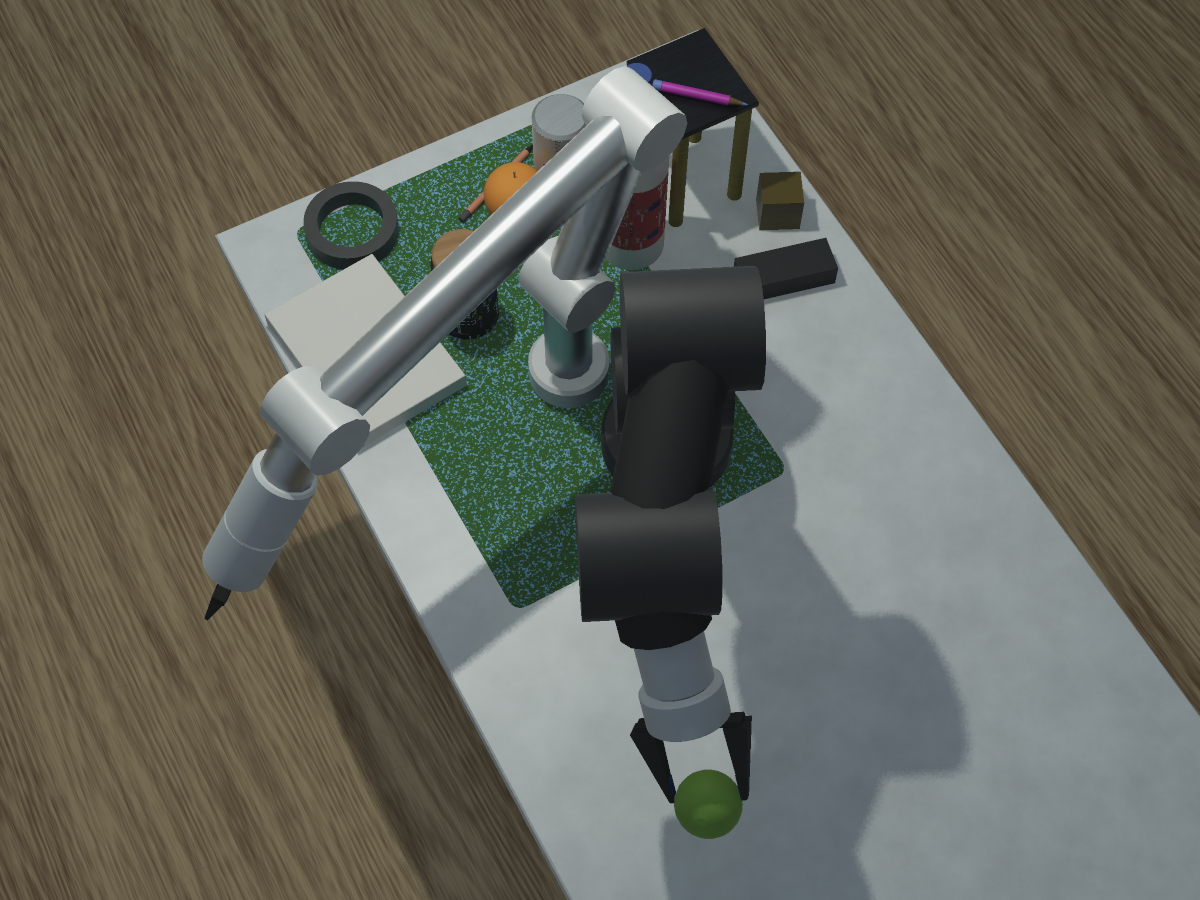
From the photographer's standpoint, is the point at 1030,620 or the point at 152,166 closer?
the point at 1030,620

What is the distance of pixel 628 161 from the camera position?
5.560ft

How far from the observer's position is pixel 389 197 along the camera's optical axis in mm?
2095

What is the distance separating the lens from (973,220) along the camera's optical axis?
3100mm

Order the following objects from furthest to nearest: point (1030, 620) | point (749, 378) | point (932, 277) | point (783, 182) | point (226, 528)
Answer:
point (932, 277)
point (783, 182)
point (1030, 620)
point (226, 528)
point (749, 378)

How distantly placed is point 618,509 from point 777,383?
0.542 m

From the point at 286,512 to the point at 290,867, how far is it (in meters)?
1.069

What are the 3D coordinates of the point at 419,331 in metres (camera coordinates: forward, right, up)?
(1.628, -0.163, 0.107)

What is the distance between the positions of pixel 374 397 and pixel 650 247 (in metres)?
0.527

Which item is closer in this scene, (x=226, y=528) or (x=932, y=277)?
(x=226, y=528)

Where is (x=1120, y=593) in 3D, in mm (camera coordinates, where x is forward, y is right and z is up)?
(2777, 802, -221)

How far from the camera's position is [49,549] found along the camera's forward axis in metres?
2.805

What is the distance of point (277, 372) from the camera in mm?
2955

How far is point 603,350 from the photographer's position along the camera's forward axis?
1987 millimetres

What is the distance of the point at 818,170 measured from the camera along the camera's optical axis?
3148mm

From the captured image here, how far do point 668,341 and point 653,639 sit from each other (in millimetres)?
254

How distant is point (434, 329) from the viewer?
64.36 inches

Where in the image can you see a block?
(793,267)
